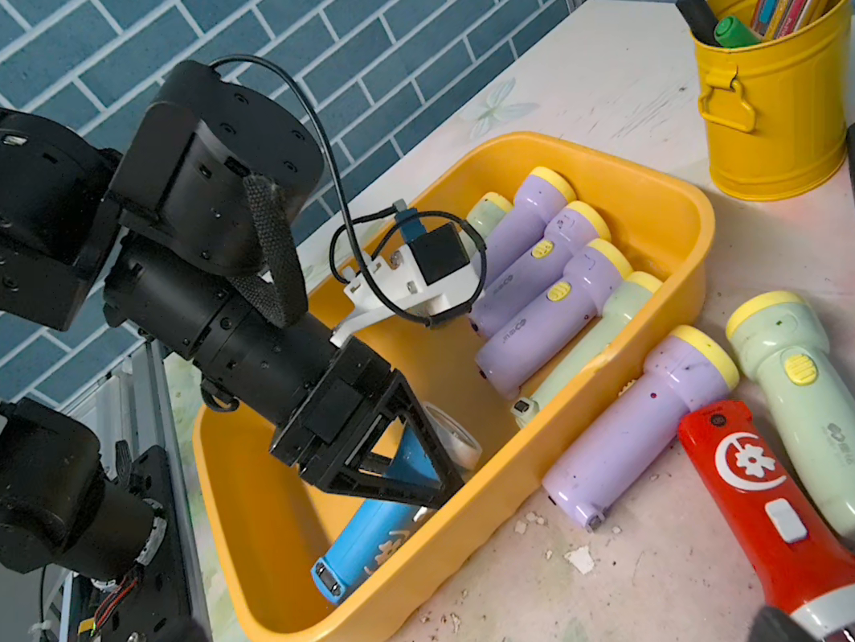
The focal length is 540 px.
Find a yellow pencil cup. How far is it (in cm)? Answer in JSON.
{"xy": [774, 88], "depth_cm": 33.8}
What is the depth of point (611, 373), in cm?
30.6
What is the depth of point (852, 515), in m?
0.236
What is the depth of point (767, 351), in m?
0.291
